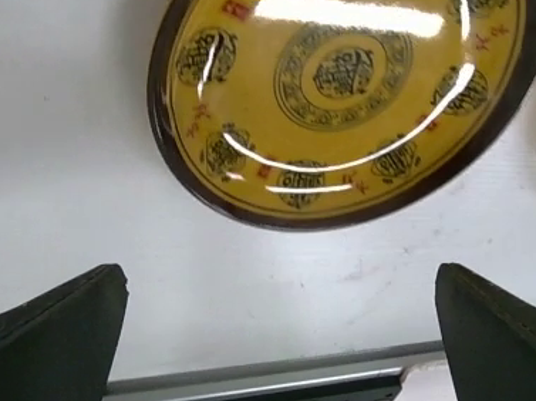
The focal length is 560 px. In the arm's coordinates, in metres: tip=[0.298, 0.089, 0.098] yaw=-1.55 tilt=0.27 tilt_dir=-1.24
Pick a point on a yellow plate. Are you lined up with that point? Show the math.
Yellow plate: pixel (356, 39)
Where the gripper would land: (225, 107)
Offset right in the image ≈ 0.050 m
Offset up in the image ≈ 0.017 m
Image right, in the arm's axes = (cos(yaw), sin(yaw)) = (cos(-1.55), sin(-1.55)) = (0.021, -1.000)
Image up, in the arm's axes = (-sin(yaw), cos(yaw)) = (1.000, 0.021)
Move = offset right × image right + offset up × image up = 0.050 × (0.021, -1.000) + 0.017 × (1.000, 0.021) = (0.018, -0.050) m
Goal = tip + move = (0.298, 0.089) + (0.018, -0.050) = (0.316, 0.039) m
Distance to move = √(0.018² + (-0.050)²) = 0.053 m
Lined up (within 0.02 m)? 0.053 ≥ 0.02, so no
